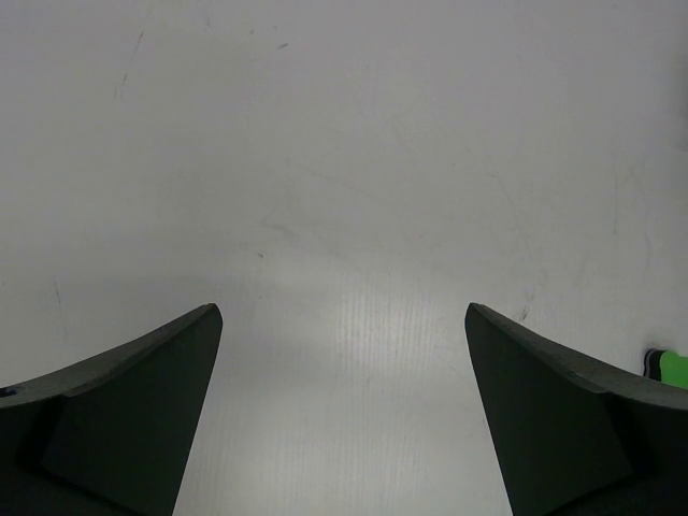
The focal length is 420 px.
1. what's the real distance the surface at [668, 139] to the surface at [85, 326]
22.0 inches
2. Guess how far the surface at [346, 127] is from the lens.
14.2 inches
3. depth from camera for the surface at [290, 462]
12.9 inches
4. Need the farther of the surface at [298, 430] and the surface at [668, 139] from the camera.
the surface at [668, 139]
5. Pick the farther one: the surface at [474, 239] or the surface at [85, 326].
the surface at [474, 239]
